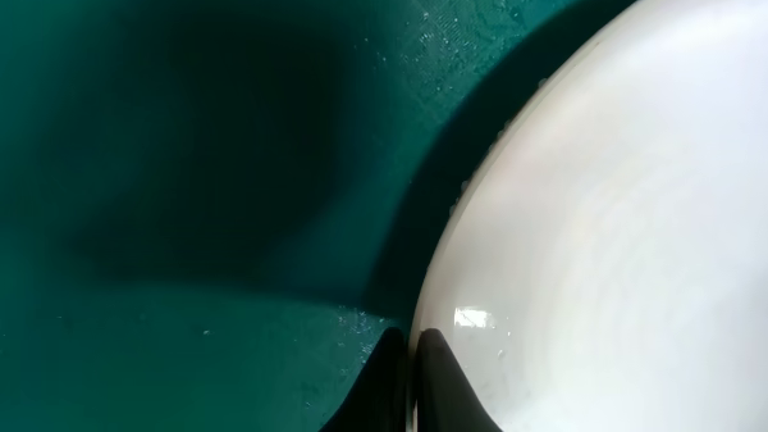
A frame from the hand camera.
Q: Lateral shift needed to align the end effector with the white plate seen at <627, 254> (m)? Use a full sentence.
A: To line the gripper up with the white plate seen at <627, 254>, it needs to move 0.059 metres right.
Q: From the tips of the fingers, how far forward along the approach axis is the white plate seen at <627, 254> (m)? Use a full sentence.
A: Measured along the approach axis, the fingertips are short of the white plate seen at <627, 254> by 0.023 metres.
